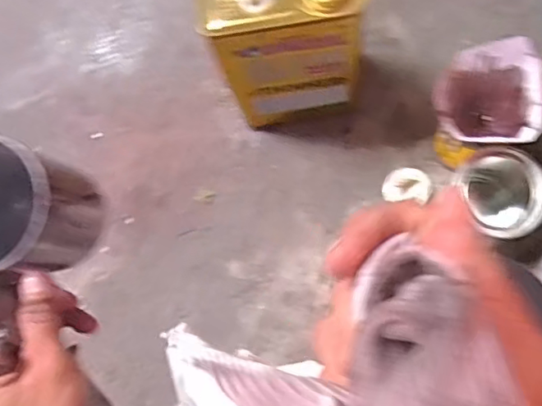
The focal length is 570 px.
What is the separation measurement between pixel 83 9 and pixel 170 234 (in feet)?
1.12

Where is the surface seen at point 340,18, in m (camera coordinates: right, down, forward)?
(0.070, -0.183, 0.560)

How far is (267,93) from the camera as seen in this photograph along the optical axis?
677 millimetres

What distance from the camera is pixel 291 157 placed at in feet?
2.56

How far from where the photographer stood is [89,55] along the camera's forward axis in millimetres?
821

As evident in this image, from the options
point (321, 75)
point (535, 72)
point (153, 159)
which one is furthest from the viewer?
point (153, 159)

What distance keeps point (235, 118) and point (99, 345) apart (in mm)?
345

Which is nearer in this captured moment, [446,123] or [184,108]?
[446,123]

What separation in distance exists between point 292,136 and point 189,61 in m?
0.18

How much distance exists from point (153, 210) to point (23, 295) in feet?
1.27

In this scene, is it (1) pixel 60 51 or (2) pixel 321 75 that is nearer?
(2) pixel 321 75

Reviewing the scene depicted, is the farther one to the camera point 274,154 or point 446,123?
point 274,154

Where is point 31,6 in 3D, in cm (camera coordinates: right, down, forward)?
(-33.4, -27.9, 85.0)

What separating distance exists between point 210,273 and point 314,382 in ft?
1.92

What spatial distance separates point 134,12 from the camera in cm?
83.0

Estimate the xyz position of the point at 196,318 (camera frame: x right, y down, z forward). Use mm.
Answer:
(-96, 153, 760)

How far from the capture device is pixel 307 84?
0.67 meters

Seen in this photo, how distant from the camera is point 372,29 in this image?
78.0cm

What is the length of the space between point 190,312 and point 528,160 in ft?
1.52

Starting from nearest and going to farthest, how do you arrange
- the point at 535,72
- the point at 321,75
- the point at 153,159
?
the point at 535,72 < the point at 321,75 < the point at 153,159

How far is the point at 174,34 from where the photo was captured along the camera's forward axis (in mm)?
812

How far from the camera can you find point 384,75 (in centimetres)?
77.1

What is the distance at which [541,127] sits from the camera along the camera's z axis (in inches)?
22.40
